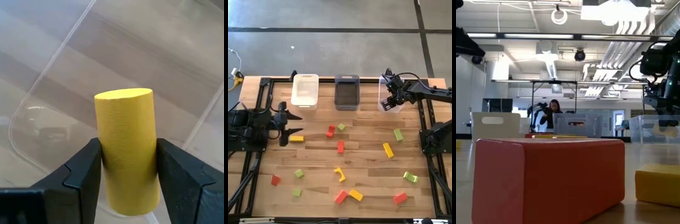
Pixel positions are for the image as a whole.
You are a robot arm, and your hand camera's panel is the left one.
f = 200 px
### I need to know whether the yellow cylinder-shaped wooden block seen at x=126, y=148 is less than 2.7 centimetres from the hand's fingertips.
Yes

